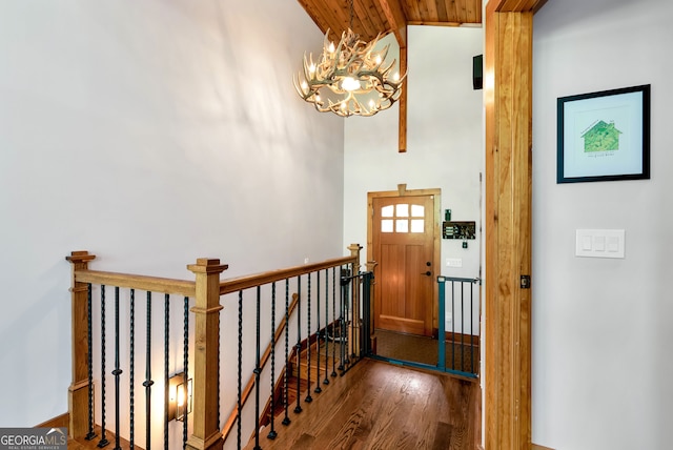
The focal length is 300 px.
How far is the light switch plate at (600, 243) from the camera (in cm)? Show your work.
Edge pixels: (575, 243), (624, 243)
Physical size ≈ 21.6 cm
Size in pixels = 624 - 575 = 49 px
Distance from the camera = focal length * physical size / size in pixels = 300 * 21.6 / 49 = 132.2 cm
